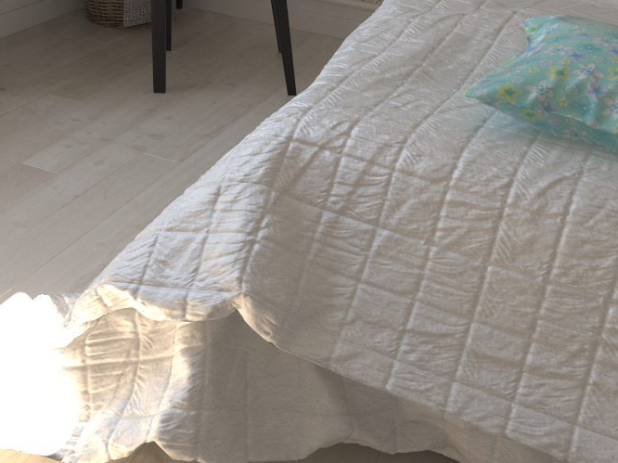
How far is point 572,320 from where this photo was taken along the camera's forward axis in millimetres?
1072

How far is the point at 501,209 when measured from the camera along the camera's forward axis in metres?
1.10

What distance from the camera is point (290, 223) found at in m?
1.16

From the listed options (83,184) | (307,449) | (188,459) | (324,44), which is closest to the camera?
(188,459)

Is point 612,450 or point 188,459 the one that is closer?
point 612,450

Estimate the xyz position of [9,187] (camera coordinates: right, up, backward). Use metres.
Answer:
(-0.70, 0.11, -1.97)

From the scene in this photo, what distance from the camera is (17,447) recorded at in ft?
4.11

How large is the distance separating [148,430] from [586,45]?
2.71 feet

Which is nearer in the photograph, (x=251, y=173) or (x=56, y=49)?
(x=251, y=173)

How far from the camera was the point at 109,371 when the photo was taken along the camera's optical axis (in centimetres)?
127

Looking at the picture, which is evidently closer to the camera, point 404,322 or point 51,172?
point 404,322

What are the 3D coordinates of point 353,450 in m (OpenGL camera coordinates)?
(0.07, -0.34, -1.35)

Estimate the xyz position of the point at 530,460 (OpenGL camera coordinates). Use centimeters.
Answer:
(30, -31, -116)

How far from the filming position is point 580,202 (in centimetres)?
107

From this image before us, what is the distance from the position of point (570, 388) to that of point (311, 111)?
1.74 ft

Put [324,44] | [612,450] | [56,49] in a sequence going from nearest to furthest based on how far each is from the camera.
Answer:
[612,450]
[56,49]
[324,44]

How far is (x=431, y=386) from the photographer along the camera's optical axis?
1.10 meters

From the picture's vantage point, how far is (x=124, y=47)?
2799 millimetres

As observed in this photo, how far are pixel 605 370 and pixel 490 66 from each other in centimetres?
59

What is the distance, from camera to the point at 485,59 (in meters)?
1.43

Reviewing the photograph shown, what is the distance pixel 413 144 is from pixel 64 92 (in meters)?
1.59

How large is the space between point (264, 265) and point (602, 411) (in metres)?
0.47

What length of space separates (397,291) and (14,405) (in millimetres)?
622
